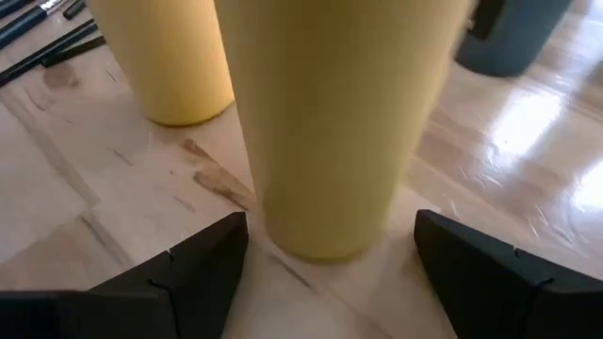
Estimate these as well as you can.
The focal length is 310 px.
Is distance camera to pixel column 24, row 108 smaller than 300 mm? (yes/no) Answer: Yes
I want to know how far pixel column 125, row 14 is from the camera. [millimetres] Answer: 102 mm or so.
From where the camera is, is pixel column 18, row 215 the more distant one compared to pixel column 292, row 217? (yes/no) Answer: Yes
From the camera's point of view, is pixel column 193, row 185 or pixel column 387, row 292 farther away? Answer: Looks like pixel column 193, row 185.
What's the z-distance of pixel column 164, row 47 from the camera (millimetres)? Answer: Looks like 112 mm.
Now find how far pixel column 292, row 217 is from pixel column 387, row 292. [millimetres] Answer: Somewhere around 39 mm.
